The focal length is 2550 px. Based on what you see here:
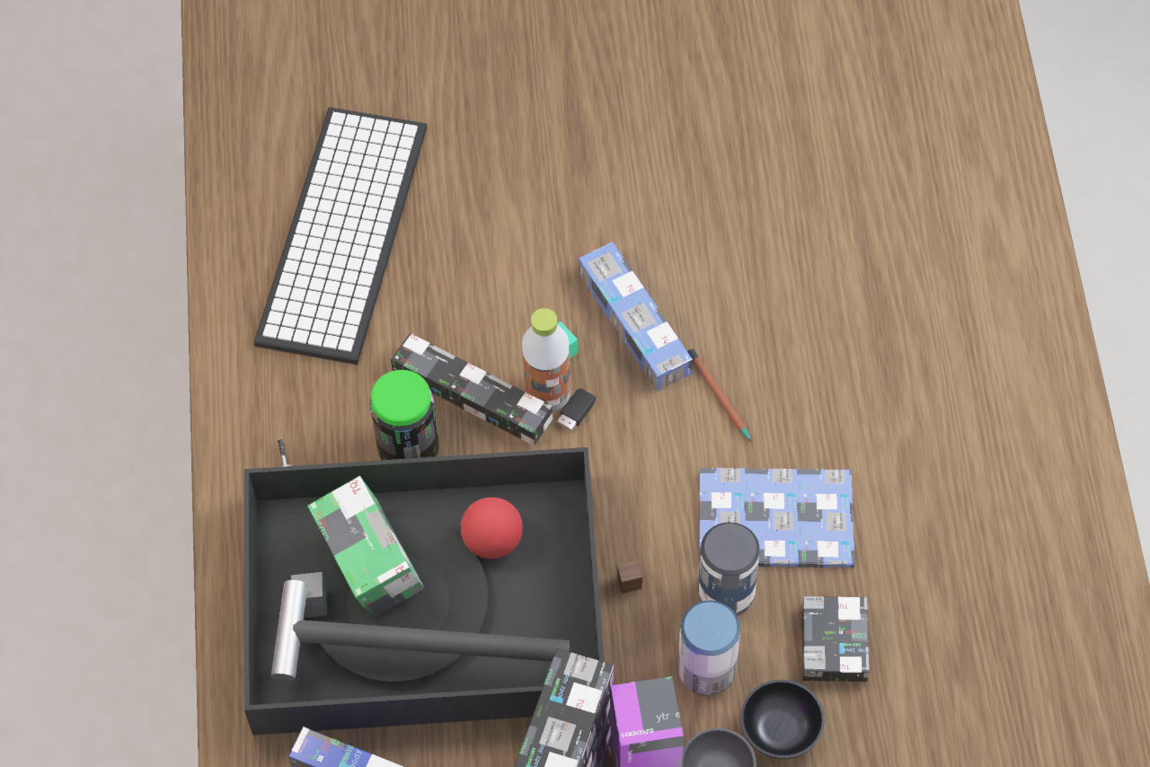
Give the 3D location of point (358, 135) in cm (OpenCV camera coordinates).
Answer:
(-27.6, -31.7, 326.1)

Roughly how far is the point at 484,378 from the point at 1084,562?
73.9 centimetres

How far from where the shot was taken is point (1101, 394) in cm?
307.8

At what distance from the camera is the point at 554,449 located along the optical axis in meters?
2.968

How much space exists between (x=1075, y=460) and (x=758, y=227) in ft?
1.619

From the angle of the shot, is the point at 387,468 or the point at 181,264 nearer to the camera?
the point at 387,468

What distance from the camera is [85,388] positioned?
4.088 m

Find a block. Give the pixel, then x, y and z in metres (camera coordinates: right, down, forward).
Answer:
[314, 594], at (-0.296, 0.239, 2.901)

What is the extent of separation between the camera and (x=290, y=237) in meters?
3.190

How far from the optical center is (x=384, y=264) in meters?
3.169

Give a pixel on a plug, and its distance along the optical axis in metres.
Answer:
[576, 409], 3.065 metres

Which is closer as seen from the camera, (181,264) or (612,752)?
(612,752)

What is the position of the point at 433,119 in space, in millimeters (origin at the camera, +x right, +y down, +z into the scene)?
(-182, -341, 3292)

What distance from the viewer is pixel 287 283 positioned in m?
3.154

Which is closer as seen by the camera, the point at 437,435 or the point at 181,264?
the point at 437,435

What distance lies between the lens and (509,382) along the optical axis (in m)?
3.099

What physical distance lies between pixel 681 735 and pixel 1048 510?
59.9cm

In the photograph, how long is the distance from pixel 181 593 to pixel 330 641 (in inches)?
43.36

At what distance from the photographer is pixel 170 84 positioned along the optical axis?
4.378m
